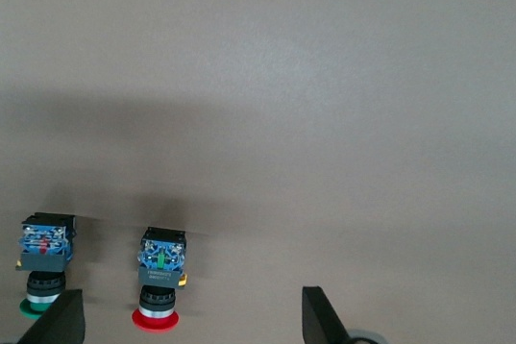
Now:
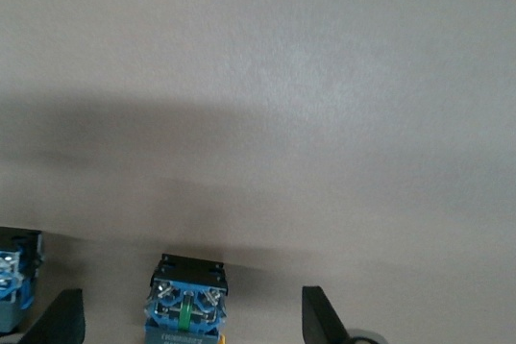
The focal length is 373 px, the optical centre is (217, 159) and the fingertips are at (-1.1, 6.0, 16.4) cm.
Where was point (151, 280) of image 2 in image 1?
[141, 239]
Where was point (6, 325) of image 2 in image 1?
[60, 268]
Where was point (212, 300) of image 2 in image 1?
[176, 250]
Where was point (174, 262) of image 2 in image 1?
[154, 231]
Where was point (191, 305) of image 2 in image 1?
[164, 254]
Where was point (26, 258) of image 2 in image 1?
[68, 230]
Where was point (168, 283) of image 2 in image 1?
[150, 242]
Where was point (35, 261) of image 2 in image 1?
[72, 233]
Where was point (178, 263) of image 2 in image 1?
[156, 231]
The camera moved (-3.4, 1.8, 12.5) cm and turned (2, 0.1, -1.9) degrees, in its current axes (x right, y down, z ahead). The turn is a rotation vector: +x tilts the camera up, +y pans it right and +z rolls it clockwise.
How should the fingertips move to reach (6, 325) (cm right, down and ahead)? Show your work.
In image 1: (60, 268)
Lens distortion: small
With the camera's turn undone = (60, 268) rotated by (-2, -0.1, 1.9) degrees = (54, 277)
Shift in x = 54 - 6 = 48 px
Pixels from centre = 54 - 217 = -163 px
Depth = (focal length · move right - pixels from centre · move ahead) / shift = (373 · (-3.4) - (-163) · 12.5) / 48 = (-1268.2 - (-2037.5)) / 48 = 769.3 / 48 = 16.0 cm
Right of the camera ≈ -9.2 cm
Down from the camera ≈ 7.2 cm
From the fingertips = (right, down, depth) - fingertips = (-9.2, 7.2, 16.0) - (-1.1, 6.0, 16.4) = (-8.1, 1.2, -0.4) cm
Between the fingers? no
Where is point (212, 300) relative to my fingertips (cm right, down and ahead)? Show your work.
In image 1: (176, 250)
Lens distortion: small
With the camera's turn undone = (176, 250) rotated by (-2, -0.1, 1.9) degrees = (172, 262)
Shift in x = 172 - 212 = -40 px
Pixels from centre = 172 - 217 = -45 px
Depth = (focal length · move right - pixels from centre · move ahead) / shift = (373 · (-3.4) - (-45) · 12.5) / (-40) = (-1268.2 - (-562.5)) / (-40) = -705.7 / (-40) = 17.6 cm
Right of the camera = (x - centre x) · depth / focal length = (212 - 217) · 17.6 / 373 = -0.2 cm
Down from the camera = (y - centre y) · depth / focal length = (300 - 159) · 17.6 / 373 = 6.7 cm
From the fingertips = (right, down, depth) - fingertips = (-0.2, 6.7, 17.6) - (-1.1, 6.0, 16.4) = (0.9, 0.7, 1.2) cm
Between the fingers? maybe
